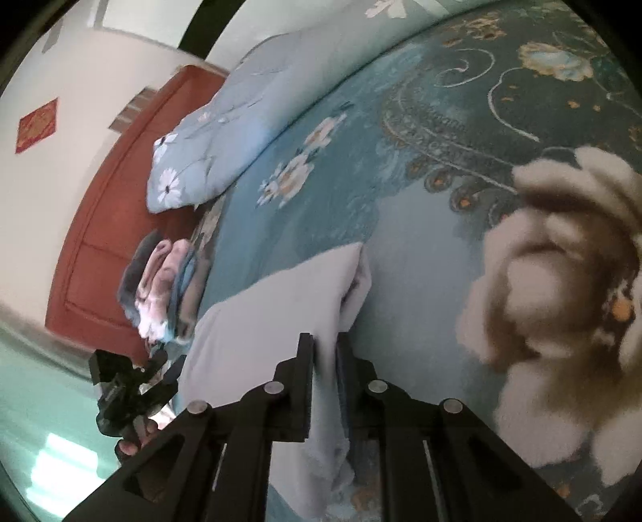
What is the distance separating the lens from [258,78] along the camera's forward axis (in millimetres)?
751

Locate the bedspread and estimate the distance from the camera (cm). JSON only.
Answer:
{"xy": [421, 249], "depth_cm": 13.9}

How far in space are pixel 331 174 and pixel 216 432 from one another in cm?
25.8

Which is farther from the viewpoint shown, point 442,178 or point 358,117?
point 358,117

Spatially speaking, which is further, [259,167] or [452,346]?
[259,167]

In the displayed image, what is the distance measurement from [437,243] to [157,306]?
0.515 meters

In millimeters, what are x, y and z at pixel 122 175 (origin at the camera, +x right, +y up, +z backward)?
(-938, 473, -823)

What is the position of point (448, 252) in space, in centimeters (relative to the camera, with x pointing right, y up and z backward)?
(7.2, 1.3, -12.4)

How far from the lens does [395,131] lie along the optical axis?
196mm

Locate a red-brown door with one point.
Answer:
(96, 241)

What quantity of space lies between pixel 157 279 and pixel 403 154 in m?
0.516

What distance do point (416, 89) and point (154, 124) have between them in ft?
4.533

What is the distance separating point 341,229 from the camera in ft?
0.681

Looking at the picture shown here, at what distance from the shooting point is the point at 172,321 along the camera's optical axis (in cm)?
45.3

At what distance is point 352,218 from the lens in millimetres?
201

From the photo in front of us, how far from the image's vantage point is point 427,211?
14.4 centimetres

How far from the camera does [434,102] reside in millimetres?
166

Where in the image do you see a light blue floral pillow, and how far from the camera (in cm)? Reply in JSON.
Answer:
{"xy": [217, 137], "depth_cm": 73.0}

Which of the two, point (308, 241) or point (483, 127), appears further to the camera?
point (308, 241)

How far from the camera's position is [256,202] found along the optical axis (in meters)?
0.444
